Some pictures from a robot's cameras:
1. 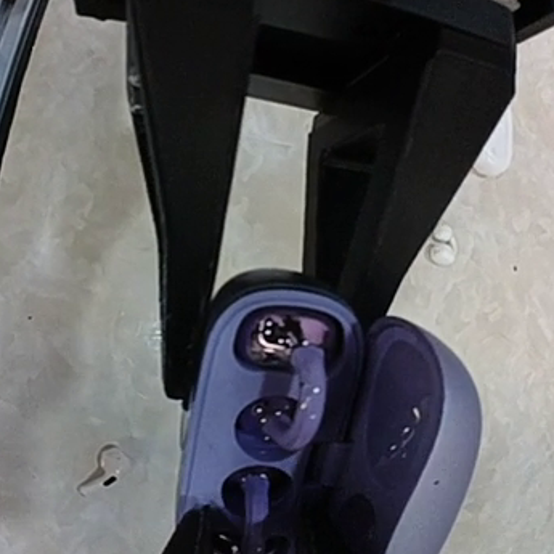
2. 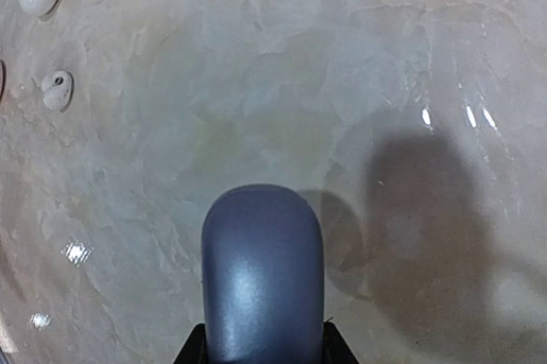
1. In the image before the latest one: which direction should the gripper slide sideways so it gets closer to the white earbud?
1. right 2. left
2.
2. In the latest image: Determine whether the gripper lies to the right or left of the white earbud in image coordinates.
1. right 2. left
1.
